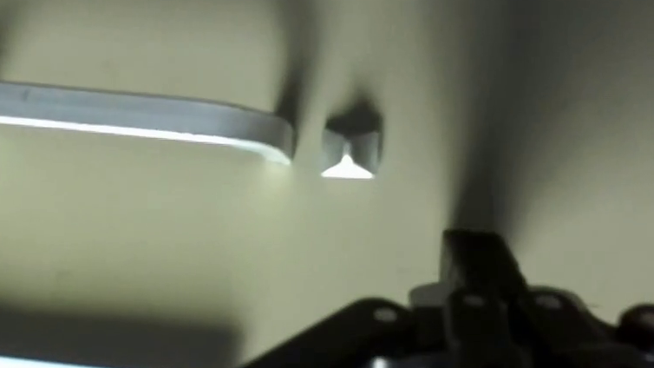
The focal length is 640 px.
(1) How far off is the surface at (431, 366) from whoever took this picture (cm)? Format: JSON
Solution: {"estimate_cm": 12.0}
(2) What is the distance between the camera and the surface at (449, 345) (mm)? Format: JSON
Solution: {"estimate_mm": 105}
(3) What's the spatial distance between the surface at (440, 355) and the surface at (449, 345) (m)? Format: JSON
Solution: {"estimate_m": 0.015}
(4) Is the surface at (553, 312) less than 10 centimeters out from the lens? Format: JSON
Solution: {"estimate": false}
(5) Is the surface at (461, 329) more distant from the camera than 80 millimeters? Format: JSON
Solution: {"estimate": true}
